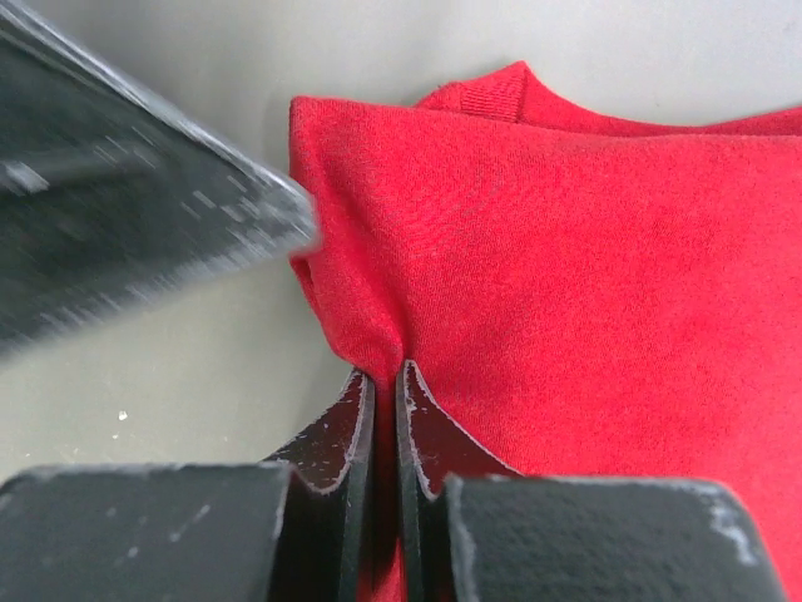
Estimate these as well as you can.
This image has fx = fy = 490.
The axial distance from the jaws to the red cloth located at column 583, row 272 is 3 centimeters.
Aligning the TCP with the red cloth located at column 583, row 272 requires a shift to the right.
